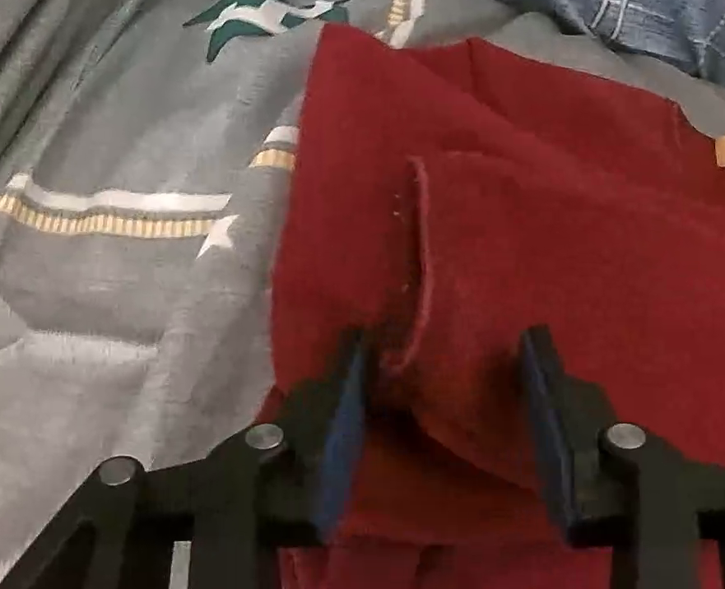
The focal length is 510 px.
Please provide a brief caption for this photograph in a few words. Gripper reaching for folded red fabric
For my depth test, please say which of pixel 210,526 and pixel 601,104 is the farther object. Seen from the camera, of pixel 210,526 and pixel 601,104 the further one is pixel 601,104.
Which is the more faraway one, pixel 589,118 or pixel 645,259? When pixel 589,118 and pixel 645,259 are compared by camera distance, the farther is pixel 589,118.
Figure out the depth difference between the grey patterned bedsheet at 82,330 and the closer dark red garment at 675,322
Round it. Depth-wise, the grey patterned bedsheet at 82,330 exceeds the dark red garment at 675,322 by 2 cm.
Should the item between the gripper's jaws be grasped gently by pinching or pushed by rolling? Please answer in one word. Pinching
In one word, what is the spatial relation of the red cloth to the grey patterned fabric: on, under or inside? On
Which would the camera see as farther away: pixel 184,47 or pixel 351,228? Checking pixel 184,47 against pixel 351,228, the farther from the camera turns out to be pixel 184,47.
